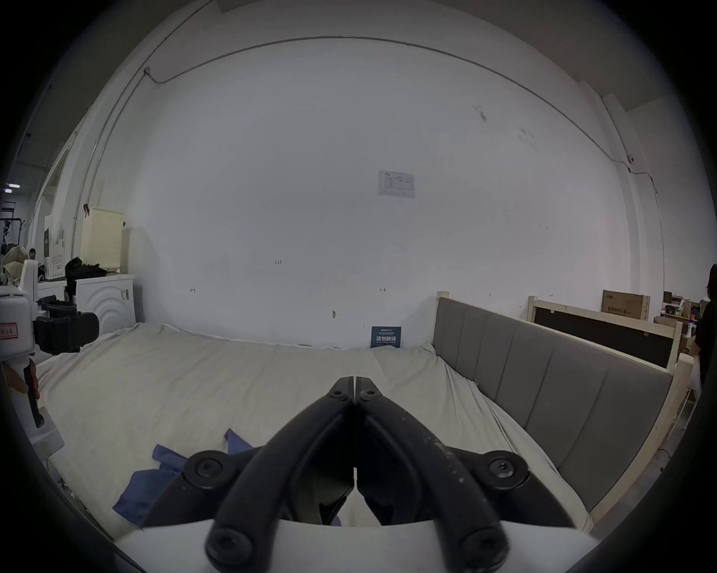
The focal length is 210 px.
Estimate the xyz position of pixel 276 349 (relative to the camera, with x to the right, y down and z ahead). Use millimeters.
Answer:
(-431, 328, 1035)

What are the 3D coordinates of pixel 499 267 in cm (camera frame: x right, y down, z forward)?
(96.2, -13.6, 124.3)

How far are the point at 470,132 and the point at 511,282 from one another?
114.6cm

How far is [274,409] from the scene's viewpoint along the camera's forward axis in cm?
54.0

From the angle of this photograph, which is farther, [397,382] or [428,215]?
[428,215]

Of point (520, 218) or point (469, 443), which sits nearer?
point (469, 443)

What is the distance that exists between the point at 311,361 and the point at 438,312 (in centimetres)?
71.8

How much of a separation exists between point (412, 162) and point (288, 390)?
1.381 meters

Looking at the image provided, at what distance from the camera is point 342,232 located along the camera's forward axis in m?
1.179

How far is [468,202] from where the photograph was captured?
3.933 feet

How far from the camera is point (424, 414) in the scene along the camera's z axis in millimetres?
543

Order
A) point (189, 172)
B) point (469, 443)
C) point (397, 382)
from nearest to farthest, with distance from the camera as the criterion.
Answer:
point (469, 443) → point (397, 382) → point (189, 172)

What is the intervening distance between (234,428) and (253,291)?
0.883m

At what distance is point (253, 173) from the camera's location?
1.115 metres

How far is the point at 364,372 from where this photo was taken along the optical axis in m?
0.846

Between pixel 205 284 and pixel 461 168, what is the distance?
1.860 meters

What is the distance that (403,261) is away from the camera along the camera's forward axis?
3.963ft

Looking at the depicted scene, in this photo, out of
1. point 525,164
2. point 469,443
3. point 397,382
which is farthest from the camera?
point 525,164

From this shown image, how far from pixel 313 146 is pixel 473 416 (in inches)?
60.62

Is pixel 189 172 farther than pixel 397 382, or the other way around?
pixel 189 172

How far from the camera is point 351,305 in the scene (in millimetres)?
1210

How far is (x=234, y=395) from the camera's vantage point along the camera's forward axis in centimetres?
56.3

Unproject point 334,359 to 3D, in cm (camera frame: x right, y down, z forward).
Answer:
(-11.7, 34.8, 97.9)
